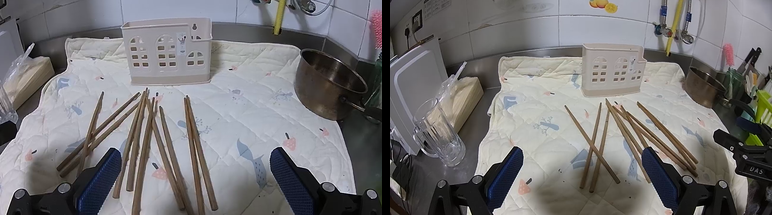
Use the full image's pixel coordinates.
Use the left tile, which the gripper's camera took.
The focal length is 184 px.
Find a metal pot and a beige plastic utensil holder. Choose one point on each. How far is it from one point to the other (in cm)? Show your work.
Metal pot: pixel (331, 83), depth ~ 26.9 cm
Beige plastic utensil holder: pixel (166, 53), depth ~ 37.9 cm
Gap in the image plane ~ 32.1 cm
Depth gap = 37.9 - 26.9 = 11.0 cm
Distance = sqrt(gap in the image plane**2 + depth gap**2) = sqrt(32.1**2 + 11.0**2) = 33.9 cm
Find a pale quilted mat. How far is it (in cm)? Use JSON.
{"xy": [249, 122], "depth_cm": 32.3}
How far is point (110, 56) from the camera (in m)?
0.500
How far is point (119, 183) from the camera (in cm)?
21.8
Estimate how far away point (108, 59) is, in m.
0.504
